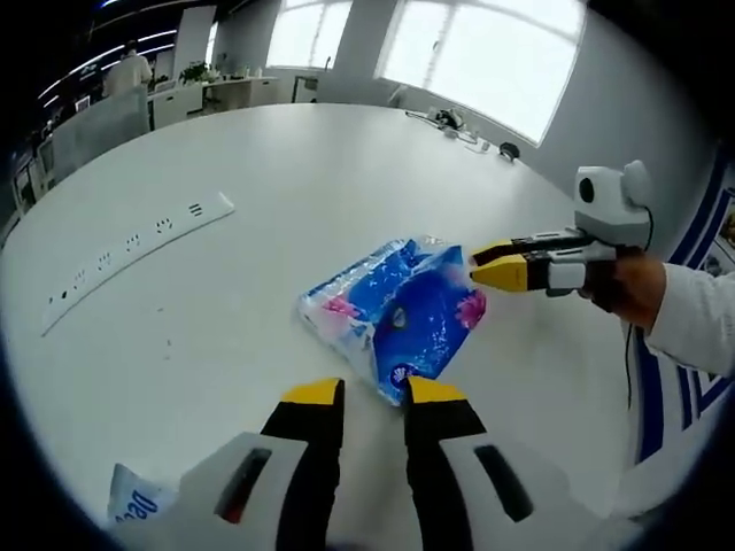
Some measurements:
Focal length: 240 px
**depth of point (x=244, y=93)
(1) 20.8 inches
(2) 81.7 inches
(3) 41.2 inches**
(2)

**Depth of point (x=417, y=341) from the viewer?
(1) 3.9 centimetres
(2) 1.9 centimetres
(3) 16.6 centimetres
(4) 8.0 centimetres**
(3)

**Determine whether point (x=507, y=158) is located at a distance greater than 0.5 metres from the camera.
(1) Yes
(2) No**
(1)

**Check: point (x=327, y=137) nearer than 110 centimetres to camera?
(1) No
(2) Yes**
(2)

